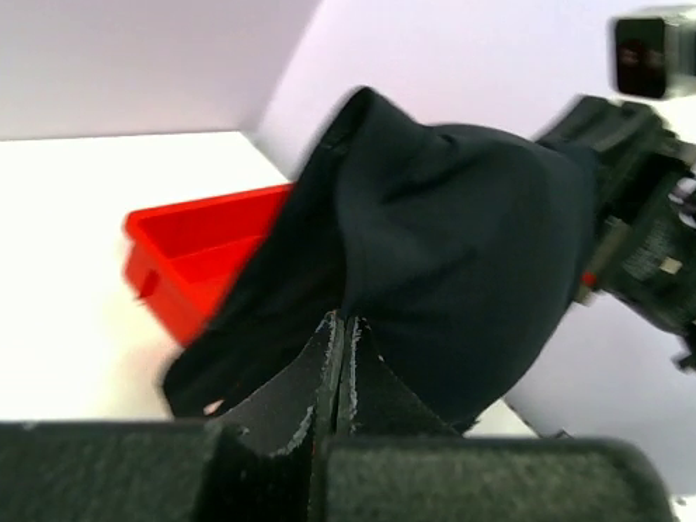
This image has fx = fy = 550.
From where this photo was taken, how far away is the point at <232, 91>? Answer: The camera is 87.0 centimetres from the point at <232, 91>.
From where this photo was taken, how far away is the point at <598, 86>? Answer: The camera is 67.6 centimetres from the point at <598, 86>.
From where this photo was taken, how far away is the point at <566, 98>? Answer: The camera is 69.9 centimetres from the point at <566, 98>.
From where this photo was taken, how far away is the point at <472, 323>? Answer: The camera is 18.1 centimetres from the point at <472, 323>.
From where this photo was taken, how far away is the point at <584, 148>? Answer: The camera is 25.0 centimetres from the point at <584, 148>.
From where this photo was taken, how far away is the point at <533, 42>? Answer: The camera is 70.6 centimetres from the point at <533, 42>.
